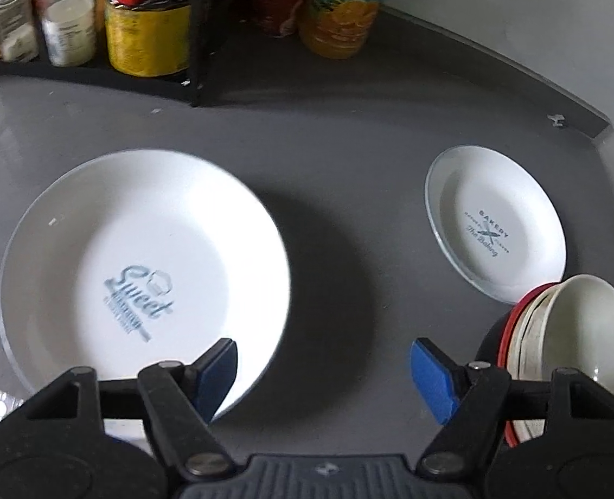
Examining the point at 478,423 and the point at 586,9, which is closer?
the point at 478,423

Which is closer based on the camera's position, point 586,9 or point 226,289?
point 226,289

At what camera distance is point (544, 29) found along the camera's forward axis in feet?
1.33

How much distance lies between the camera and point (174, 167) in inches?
11.45

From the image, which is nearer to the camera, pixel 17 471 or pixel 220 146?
pixel 17 471

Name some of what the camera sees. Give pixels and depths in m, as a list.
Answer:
- grey table (341,170): 0.368 m

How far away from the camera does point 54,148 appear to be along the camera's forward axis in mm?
308

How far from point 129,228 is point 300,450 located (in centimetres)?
21.0

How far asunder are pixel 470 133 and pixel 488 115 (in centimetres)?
6.1

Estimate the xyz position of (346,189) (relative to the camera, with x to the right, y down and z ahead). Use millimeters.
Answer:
(35, -55, 361)

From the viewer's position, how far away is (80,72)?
327mm

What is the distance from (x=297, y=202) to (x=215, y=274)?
0.10 m

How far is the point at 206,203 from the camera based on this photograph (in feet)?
0.97

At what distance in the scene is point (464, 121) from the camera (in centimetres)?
44.5

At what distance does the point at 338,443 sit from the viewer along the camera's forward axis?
272 mm

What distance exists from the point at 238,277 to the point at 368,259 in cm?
11.4

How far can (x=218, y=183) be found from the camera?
28.9cm

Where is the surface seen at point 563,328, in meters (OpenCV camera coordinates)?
(0.212, 0.066, 0.280)
